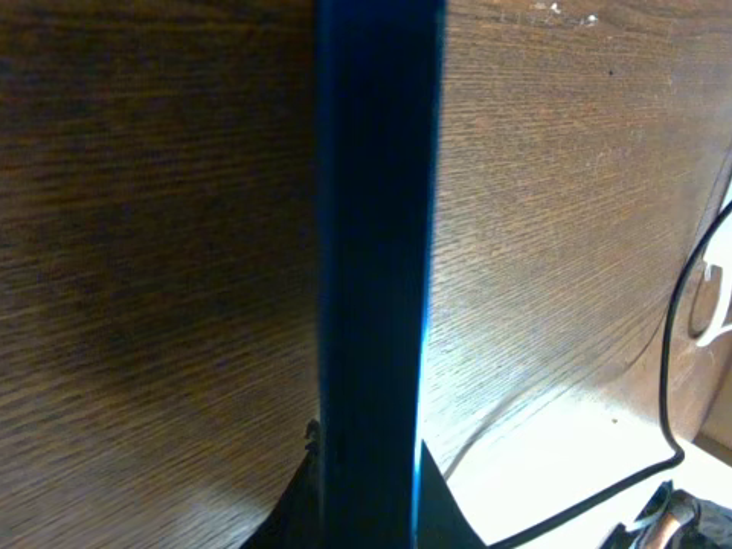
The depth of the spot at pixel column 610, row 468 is 39 centimeters.
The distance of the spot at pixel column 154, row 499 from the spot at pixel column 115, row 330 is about 4 centimeters.
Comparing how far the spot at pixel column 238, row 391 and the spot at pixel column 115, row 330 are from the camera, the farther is the spot at pixel column 238, row 391.
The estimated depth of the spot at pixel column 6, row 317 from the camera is 8 centimeters.
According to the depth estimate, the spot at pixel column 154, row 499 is 10 centimeters from the camera.
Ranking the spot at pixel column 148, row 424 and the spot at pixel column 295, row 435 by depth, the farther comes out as the spot at pixel column 295, row 435.
